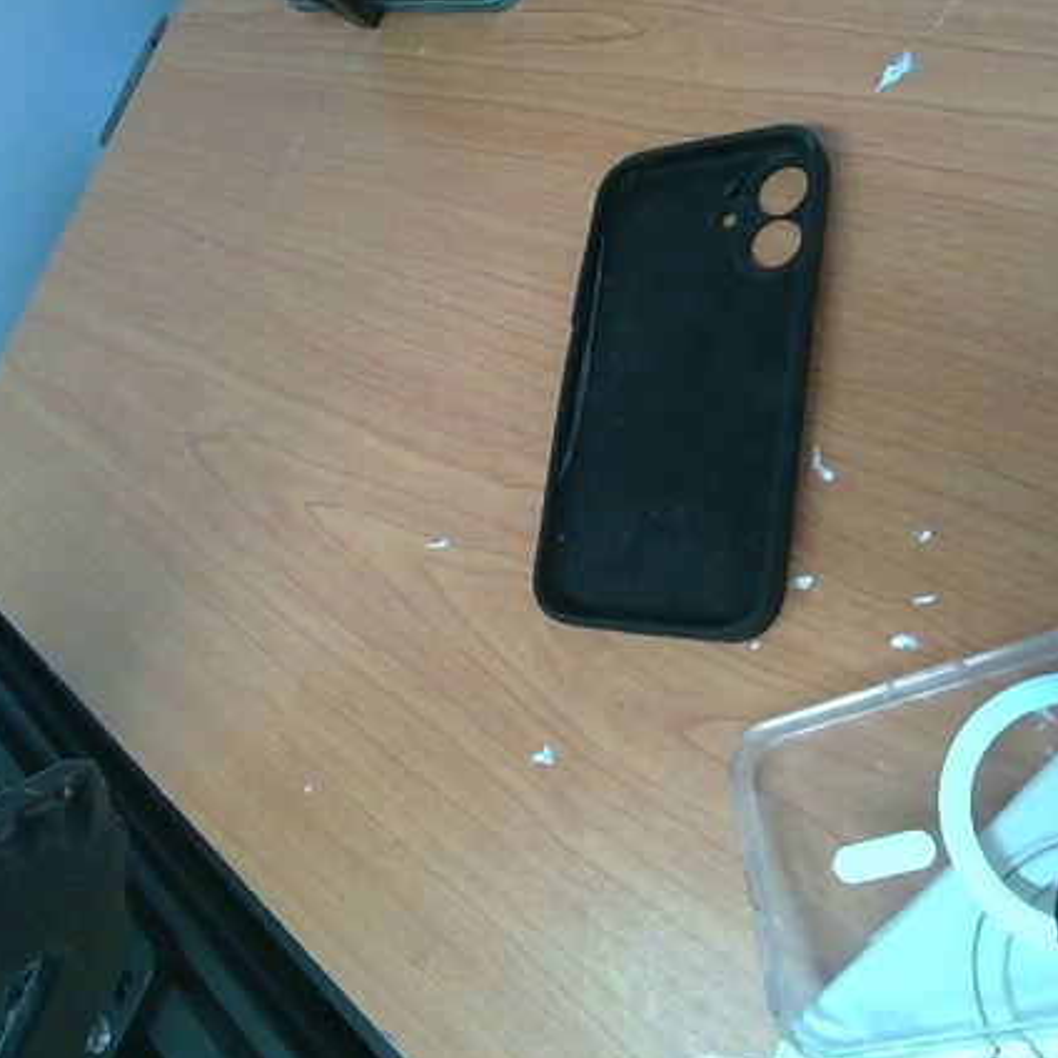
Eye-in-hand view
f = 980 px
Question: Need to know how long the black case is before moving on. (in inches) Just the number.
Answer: 6.1

